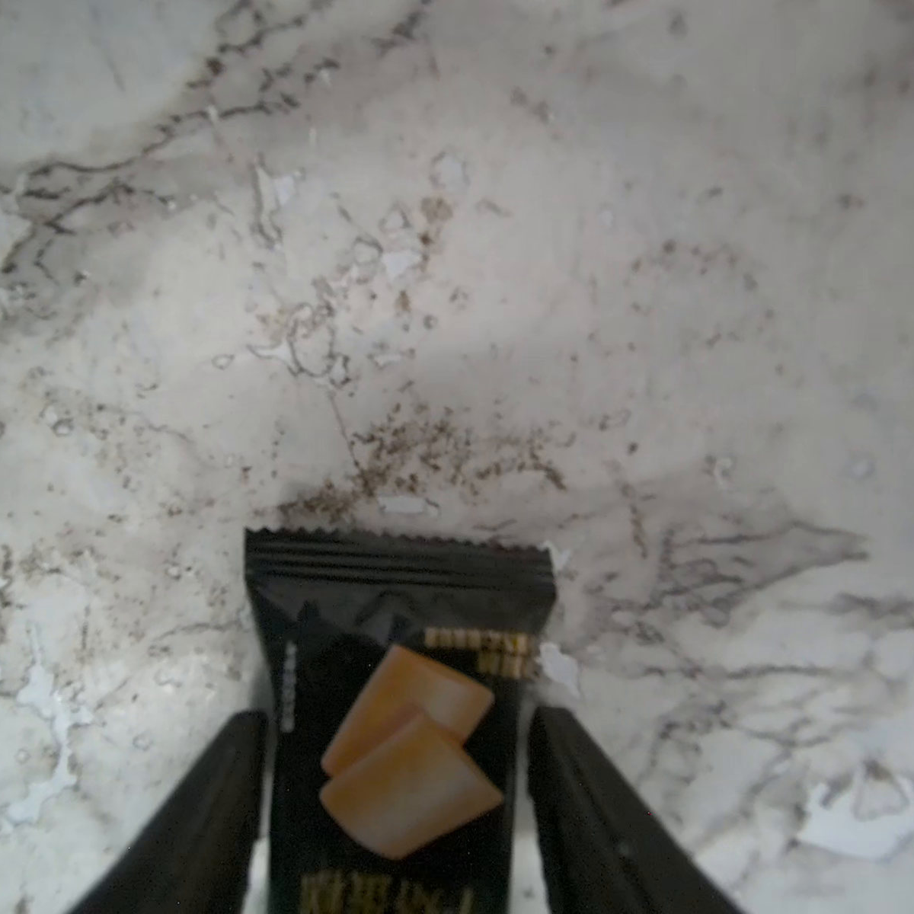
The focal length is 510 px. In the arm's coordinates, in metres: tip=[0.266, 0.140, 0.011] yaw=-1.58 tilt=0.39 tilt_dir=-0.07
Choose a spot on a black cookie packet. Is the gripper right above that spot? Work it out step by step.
Black cookie packet: at (403, 602)
Spot straight below the gripper: (389, 746)
Error right in the picture ~ 0.002 m
Error up in the picture ~ 0.029 m
Picture right, in the arm's axes = (cos(yaw), sin(yaw)) = (cos(-1.58), sin(-1.58)) = (-0.009, -1.000)
Picture up, in the arm's axes = (-sin(yaw), cos(yaw)) = (1.000, -0.009)
Move = error right * picture right + error up * picture up = 0.002 * (-0.009, -1.000) + 0.029 * (1.000, -0.009) = (0.029, -0.002) m
Goal = tip + move = (0.266, 0.140) + (0.029, -0.002) = (0.295, 0.138) m
Distance to move = sqrt(0.029**2 + (-0.002)**2) = 0.029 m
Lined up (within 0.02 m)? 0.029 >= 0.02, so no
